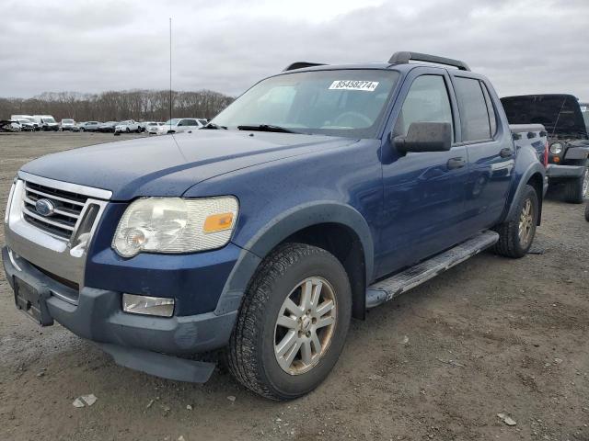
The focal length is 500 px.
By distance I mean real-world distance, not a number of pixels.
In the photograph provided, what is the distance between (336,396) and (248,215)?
3.80 ft

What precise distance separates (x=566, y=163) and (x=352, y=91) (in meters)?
6.90

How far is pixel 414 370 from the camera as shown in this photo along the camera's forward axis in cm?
295

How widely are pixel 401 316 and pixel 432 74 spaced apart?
71.5 inches

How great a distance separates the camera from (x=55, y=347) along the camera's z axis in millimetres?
3172

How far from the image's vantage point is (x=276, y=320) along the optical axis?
2.35 m

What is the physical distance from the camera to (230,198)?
217 cm

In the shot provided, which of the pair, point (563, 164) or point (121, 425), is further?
point (563, 164)

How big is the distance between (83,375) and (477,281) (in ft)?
11.1

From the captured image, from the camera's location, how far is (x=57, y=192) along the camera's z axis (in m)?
2.42

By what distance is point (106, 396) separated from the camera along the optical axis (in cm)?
265

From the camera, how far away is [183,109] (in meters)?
49.6

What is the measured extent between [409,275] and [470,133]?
140 cm

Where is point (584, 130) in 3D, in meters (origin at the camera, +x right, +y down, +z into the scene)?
(5.46, -1.70, 9.33)

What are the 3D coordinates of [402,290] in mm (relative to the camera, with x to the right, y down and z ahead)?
(690, 449, 3168)

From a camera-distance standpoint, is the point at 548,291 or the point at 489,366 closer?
the point at 489,366

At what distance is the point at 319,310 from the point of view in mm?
2619

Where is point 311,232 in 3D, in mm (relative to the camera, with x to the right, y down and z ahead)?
(93, 68, 2711)

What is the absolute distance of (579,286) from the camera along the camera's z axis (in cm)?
449

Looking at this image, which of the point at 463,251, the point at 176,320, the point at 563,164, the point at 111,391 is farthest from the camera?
the point at 563,164

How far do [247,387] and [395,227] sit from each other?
1.31m

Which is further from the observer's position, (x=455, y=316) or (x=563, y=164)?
(x=563, y=164)

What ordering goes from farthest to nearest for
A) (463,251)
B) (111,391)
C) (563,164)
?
(563,164) > (463,251) > (111,391)
